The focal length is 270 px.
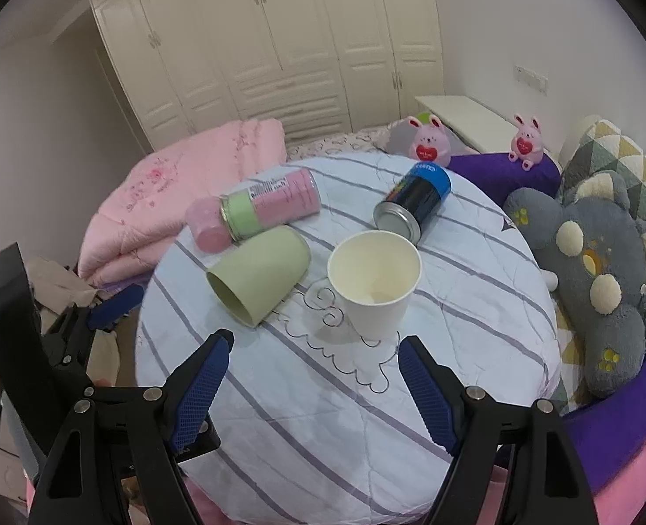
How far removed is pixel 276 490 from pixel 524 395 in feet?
0.785

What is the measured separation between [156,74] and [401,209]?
2.131 metres

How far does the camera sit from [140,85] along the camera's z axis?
1.360 meters

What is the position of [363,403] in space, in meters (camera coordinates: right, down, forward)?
(0.036, 0.123, 0.212)

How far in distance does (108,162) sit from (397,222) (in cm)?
325.7

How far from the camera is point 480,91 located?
1.209 metres

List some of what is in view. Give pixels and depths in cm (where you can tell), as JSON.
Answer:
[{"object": "blue-black can", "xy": [414, 204], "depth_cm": 28.7}, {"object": "green band", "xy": [256, 210]}, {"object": "round striped table", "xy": [317, 408], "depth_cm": 21.6}, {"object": "green plastic cup", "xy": [258, 274], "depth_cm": 26.0}, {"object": "grey plush cushion", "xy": [598, 272]}, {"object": "cream paper cup", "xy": [376, 285], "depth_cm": 25.7}]

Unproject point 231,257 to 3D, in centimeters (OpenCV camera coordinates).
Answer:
(-9.3, -0.6, 26.6)

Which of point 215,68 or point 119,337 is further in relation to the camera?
point 215,68

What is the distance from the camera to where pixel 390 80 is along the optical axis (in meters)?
1.604

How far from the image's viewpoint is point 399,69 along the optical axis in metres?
1.533

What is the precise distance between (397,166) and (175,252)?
1.334 ft

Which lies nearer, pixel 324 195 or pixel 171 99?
pixel 324 195

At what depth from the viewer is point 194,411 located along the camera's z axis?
73mm

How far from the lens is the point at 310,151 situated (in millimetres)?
1471

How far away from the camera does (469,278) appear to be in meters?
0.272

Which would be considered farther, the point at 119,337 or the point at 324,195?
the point at 119,337

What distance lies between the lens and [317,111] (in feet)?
5.790
